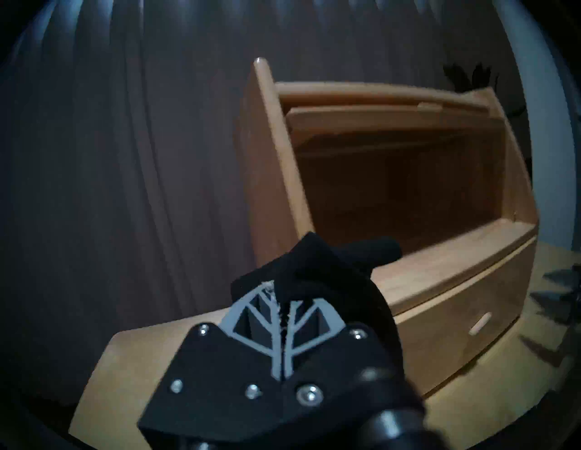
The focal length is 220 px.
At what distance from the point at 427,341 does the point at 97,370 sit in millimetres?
529

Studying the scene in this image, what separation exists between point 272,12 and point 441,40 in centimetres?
129.0

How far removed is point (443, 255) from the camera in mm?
249

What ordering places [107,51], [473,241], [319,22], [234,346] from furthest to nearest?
[319,22], [107,51], [473,241], [234,346]

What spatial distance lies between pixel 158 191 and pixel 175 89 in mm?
445

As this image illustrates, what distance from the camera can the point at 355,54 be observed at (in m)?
1.090

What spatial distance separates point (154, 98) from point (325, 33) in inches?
36.42

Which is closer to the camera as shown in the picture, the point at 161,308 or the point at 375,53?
the point at 161,308

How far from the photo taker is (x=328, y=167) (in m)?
0.529

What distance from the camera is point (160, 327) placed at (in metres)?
0.450

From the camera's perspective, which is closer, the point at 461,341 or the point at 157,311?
the point at 461,341

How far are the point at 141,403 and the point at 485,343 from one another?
0.505 meters

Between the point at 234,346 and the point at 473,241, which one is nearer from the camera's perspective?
the point at 234,346

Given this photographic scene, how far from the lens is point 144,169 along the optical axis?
85.9cm

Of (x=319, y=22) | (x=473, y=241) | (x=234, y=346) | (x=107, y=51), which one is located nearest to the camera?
(x=234, y=346)

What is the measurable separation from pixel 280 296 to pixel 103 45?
131.6cm

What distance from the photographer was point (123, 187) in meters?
0.840

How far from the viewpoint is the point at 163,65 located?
32.79 inches

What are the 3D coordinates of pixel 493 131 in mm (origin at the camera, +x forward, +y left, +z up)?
(300, -342, 154)

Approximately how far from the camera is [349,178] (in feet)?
1.807

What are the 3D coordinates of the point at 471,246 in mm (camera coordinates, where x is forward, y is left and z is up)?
(254, -237, -29)

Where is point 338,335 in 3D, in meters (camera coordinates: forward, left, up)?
(0.074, -0.018, -0.039)

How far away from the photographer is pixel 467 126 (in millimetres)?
249
